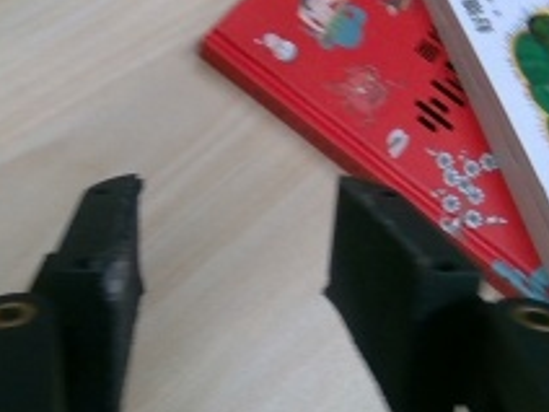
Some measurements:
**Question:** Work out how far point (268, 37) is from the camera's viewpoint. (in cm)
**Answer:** The camera is 22.6 centimeters from point (268, 37).

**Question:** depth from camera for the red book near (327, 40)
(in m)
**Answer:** About 0.234 meters from the camera.

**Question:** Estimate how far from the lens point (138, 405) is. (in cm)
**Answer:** Its depth is about 18.1 centimeters.

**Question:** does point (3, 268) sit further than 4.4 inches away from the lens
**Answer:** Yes.

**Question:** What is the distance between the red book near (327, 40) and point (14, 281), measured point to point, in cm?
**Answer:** approx 15.3 centimeters

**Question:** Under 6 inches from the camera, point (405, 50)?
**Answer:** No.

